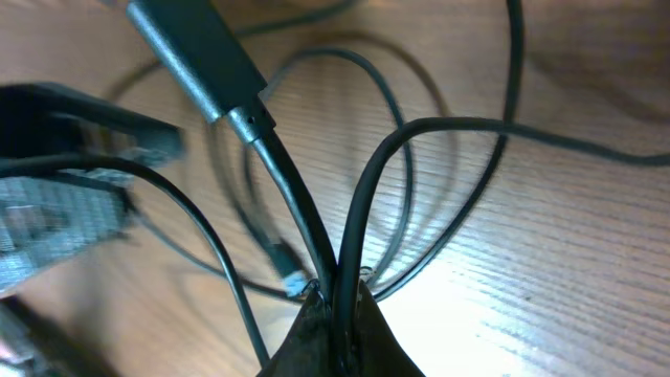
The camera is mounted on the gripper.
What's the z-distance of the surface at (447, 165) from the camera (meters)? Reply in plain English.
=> Close to 0.166 meters.
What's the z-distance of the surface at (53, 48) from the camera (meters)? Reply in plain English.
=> Close to 0.326 meters.
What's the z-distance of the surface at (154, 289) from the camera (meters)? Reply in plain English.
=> Close to 0.301 meters.
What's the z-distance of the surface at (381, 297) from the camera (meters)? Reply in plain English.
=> Close to 0.193 meters.
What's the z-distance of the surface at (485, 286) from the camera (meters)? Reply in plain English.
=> Close to 0.165 meters.
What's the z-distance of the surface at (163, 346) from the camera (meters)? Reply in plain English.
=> Close to 0.306 meters.
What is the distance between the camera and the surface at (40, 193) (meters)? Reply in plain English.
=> Looks like 0.100 meters.
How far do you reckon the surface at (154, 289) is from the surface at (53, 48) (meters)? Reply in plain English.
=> Straight line: 0.253 meters.
